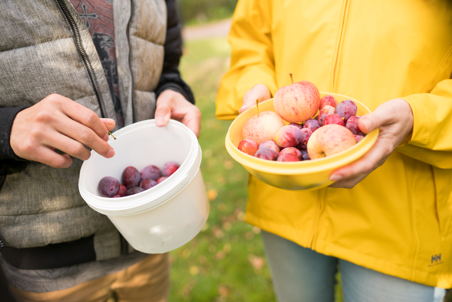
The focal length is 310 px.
Answer this for the image: the red apple @ (297, 101) closer to the camera than the pale yellow apple @ (329, 140)? Reply YES or NO.
NO

Kindly provide the distance between the red apple @ (297, 101) and the pale yellow apple @ (329, 140). Use centimeters. Leave out the unit.
10.7

Measure point (329, 107) to point (391, 28), straight line. Use centimeters. Leave out the unit.
14.8

